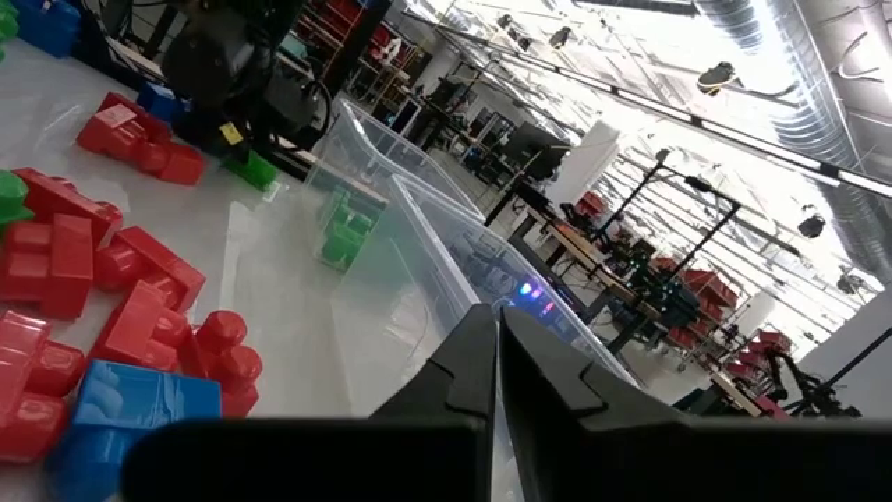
<question>Relative to the red studded block at pixel (42, 364), is steering to the right a move away from or toward it?</question>
<answer>Away from.</answer>
<question>To push the blue block at pixel (134, 399) off the farther of the photo's left and right edges, which side of it do I poke, right or left?</question>
<answer>Left.</answer>
